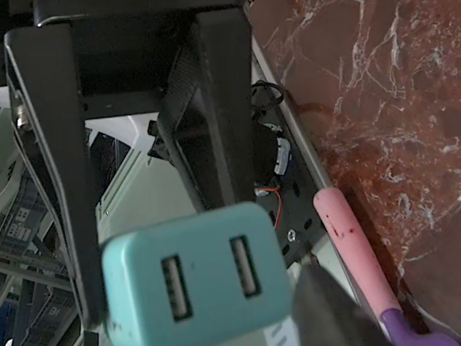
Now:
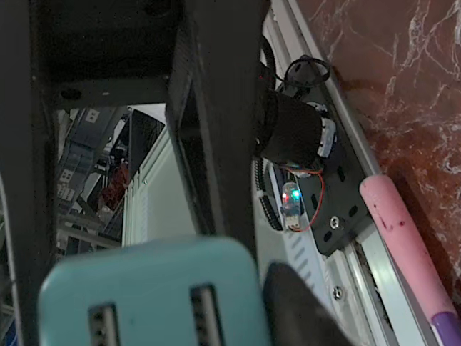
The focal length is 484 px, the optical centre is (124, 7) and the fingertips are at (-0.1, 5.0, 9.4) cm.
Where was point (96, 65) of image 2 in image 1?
[103, 82]
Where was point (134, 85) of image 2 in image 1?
[132, 98]
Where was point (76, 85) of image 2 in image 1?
[86, 99]
